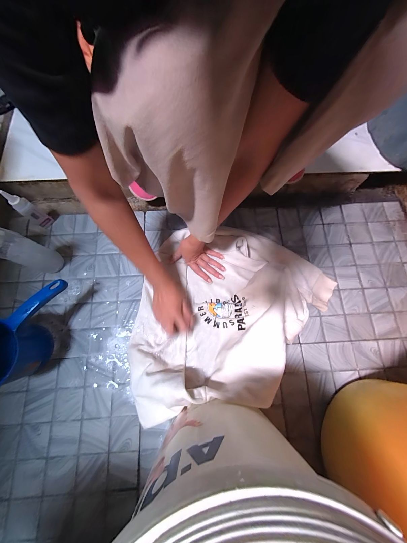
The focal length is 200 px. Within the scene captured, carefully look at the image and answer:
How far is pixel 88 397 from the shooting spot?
45.9 centimetres

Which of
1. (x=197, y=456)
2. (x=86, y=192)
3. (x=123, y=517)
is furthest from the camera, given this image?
(x=123, y=517)

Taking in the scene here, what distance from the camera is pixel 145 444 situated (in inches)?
17.12

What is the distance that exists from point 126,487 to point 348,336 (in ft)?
2.017

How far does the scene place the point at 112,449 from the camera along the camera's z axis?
0.433 metres

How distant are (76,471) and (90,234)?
21.96 inches

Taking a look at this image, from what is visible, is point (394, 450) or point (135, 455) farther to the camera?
point (135, 455)

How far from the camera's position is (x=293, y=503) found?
139 mm

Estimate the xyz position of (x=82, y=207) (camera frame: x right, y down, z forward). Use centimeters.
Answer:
(-35.8, -18.8, 57.9)

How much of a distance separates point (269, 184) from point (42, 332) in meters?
0.610

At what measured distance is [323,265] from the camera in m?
0.554

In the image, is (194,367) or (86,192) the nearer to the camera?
(86,192)

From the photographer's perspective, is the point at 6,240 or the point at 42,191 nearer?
the point at 6,240

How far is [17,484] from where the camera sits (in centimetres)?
41.9

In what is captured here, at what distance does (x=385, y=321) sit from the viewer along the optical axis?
512 mm

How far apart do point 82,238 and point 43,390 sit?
387 mm

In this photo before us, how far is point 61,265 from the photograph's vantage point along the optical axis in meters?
0.530

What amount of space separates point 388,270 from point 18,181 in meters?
1.045

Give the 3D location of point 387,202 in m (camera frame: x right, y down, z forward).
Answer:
(0.584, -0.217, 0.620)

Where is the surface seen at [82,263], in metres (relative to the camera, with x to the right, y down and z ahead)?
(-0.332, -0.021, 0.539)

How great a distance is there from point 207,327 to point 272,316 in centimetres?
16.9

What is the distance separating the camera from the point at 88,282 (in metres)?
0.529

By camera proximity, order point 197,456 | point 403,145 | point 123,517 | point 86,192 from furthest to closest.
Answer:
point 403,145 → point 123,517 → point 86,192 → point 197,456
